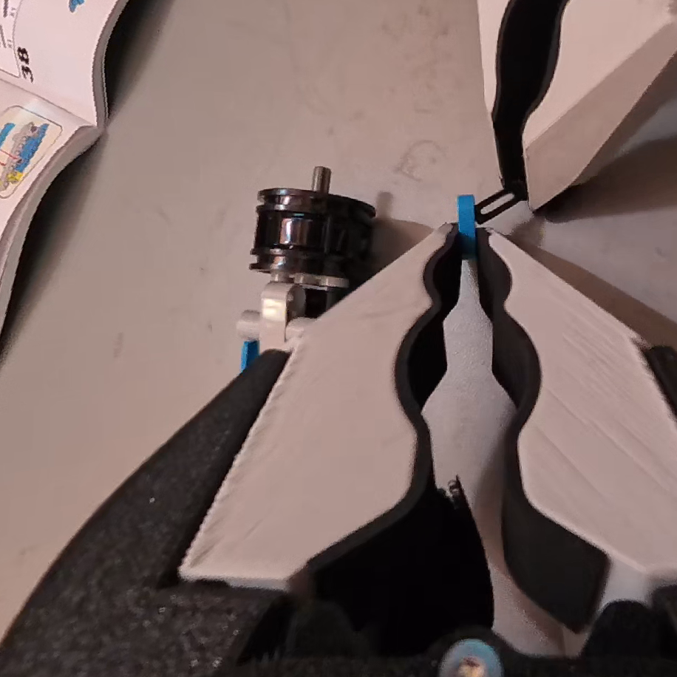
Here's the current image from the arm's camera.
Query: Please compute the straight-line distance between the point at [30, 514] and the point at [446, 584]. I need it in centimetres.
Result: 16
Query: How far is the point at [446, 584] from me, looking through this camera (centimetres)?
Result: 14
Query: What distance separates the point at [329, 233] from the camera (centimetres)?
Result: 15
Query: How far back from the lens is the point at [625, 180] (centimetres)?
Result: 13
